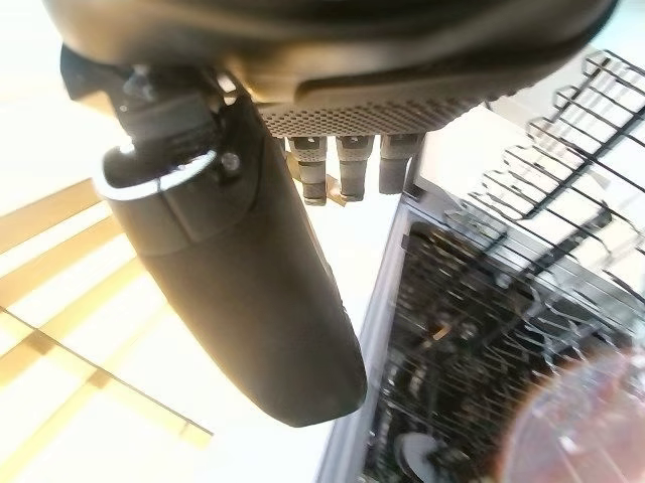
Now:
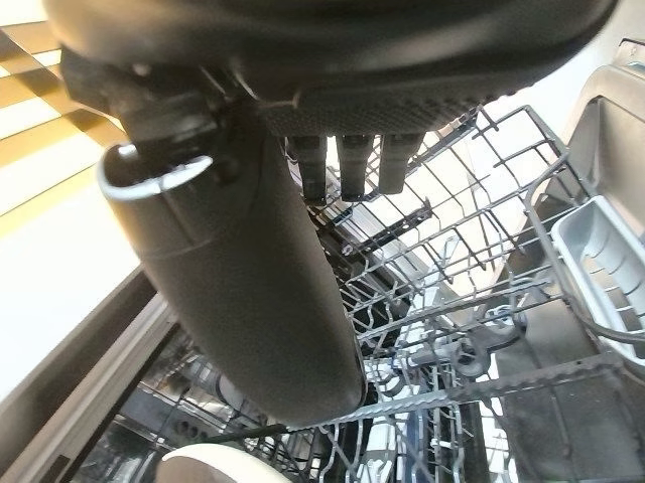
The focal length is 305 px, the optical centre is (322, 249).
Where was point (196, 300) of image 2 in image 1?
on the gripper
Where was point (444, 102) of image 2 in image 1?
on the gripper
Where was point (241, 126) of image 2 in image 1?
on the gripper
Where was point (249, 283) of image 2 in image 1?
on the gripper
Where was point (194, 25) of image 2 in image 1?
on the gripper
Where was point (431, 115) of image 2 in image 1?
on the gripper
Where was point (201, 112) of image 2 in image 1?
on the gripper
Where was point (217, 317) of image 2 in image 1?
on the gripper
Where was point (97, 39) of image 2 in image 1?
on the gripper
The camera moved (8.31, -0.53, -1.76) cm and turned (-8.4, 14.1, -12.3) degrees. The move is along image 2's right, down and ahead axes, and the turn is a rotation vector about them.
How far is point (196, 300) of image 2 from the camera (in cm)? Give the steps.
Match in image 1: it moves with the camera, so can't triangulate
Depth by eye ≈ 6.5 cm
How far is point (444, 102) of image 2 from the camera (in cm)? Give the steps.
Match in image 1: it moves with the camera, so can't triangulate
Depth by eye ≈ 5.8 cm
